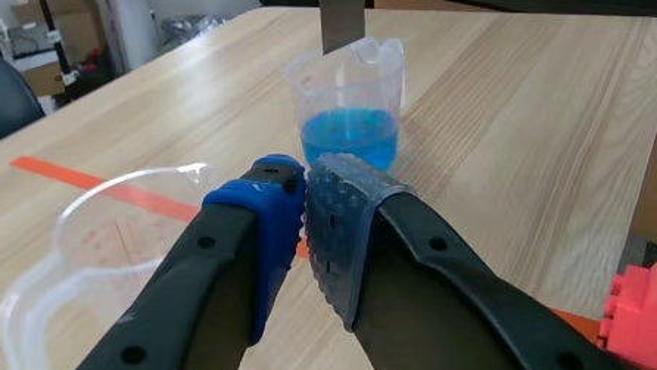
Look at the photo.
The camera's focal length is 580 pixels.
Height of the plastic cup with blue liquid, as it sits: 85 mm.
